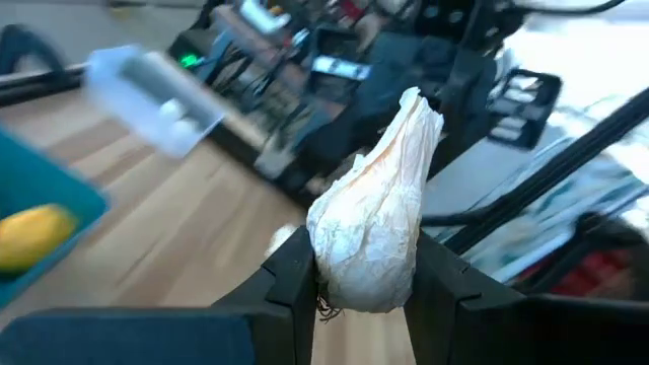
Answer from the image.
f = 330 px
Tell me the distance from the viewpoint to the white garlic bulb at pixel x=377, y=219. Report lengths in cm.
8.6 centimeters
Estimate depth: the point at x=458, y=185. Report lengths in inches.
130.5 inches
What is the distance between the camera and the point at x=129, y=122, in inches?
19.4 inches
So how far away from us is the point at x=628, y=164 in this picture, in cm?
210.4 centimeters
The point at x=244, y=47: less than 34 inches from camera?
no
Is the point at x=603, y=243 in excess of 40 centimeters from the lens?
yes
